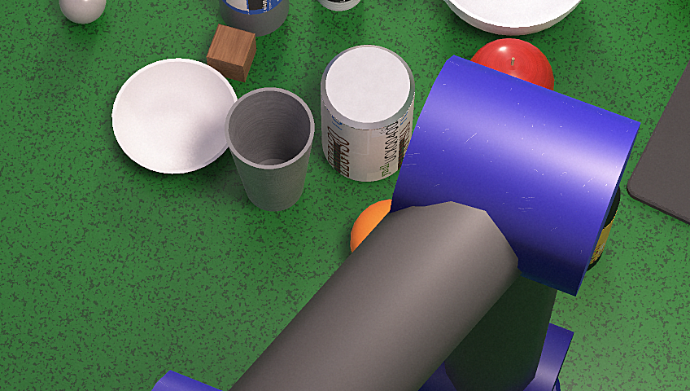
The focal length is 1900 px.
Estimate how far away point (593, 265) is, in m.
1.54
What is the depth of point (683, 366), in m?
1.51
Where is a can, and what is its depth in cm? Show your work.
Pixel: (366, 112)
Edge pixels: (321, 113), (412, 113)
Apparent size = 412 − 321 = 91 px
Real size ≈ 7.2 cm
Distance = focal length × real size ÷ apparent size = 1900 × 7.2 ÷ 91 = 150.3 cm
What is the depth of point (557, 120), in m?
0.91
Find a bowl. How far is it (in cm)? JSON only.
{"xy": [173, 116], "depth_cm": 159.4}
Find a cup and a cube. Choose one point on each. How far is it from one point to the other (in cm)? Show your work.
Cup: pixel (271, 141), depth ≈ 155.4 cm
Cube: pixel (232, 52), depth ≈ 158.6 cm
Difference in the image plane ≈ 8.2 cm
Depth difference = 158.6 − 155.4 = 3.2 cm
Straight-line distance = √(difference in the image plane² + depth difference²) = √(8.2² + 3.2²) = 8.8 cm
